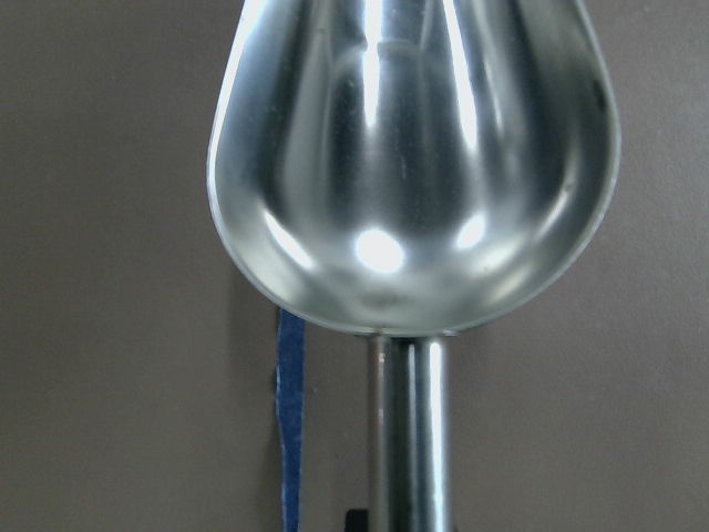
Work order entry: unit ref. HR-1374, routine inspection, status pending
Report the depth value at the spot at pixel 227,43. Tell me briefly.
Roughly 19.6 cm from the viewpoint.

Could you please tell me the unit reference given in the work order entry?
HR-1374

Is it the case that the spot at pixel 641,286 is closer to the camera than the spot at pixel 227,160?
No.

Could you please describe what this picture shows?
A shiny metal scoop with a straight handle is seen up close over a brownish-grey surface that has a narrow blue strip on it.

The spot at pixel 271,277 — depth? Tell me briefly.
13.0 cm or so.

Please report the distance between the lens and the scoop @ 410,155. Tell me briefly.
Maybe 14.0 cm.

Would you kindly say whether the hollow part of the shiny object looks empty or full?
It looks empty

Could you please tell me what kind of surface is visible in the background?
A plain, dull brownish-grey surface

